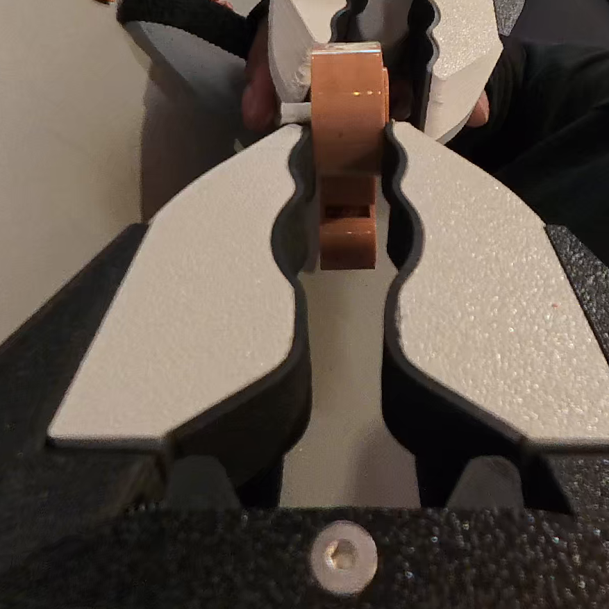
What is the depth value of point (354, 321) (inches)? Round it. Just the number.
10
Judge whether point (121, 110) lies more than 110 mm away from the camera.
Yes.
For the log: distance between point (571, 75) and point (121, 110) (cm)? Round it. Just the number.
35
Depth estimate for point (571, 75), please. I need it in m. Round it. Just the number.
0.38
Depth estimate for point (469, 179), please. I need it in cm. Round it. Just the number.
10
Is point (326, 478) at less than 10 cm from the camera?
No.
